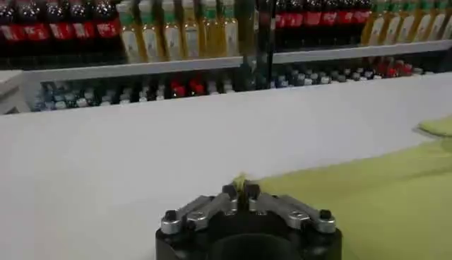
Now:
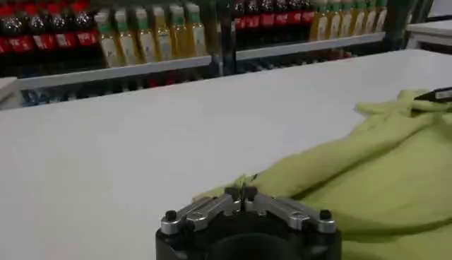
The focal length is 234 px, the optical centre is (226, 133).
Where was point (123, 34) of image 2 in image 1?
[146, 26]
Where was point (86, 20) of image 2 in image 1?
[107, 9]
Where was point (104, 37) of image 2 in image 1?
[125, 29]
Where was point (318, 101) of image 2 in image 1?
[410, 142]
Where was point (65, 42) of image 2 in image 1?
[83, 33]
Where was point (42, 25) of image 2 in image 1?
[59, 12]
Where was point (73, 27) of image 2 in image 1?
[93, 17]
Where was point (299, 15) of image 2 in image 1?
[350, 14]
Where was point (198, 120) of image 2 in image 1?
[229, 161]
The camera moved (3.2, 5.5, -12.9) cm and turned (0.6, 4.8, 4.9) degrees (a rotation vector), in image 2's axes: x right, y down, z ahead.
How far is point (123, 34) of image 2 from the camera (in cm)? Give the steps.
Match in image 1: (146, 26)
Lens distortion: small
Corrected for the turn = (146, 26) rotated by (-0.6, -4.8, -4.9) degrees = (115, 34)
Shift in x = 115 - 123 = -8 px, too small to triangulate
Depth: about 91.6 cm
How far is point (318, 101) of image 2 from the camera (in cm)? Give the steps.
Match in image 1: (410, 142)
Lens distortion: small
Corrected for the turn = (410, 142) rotated by (-0.6, -4.8, -4.9) degrees = (380, 130)
Shift in x = 380 - 318 = 62 px
Pixels from centre = 380 - 226 = 154 px
Depth = (focal length * move right - pixels from centre * move ahead) / shift = (234 * 3.2 - 154 * (-12.9)) / 62 = (748.8 - (-1986.6)) / 62 = 2735.4 / 62 = 44.1 cm
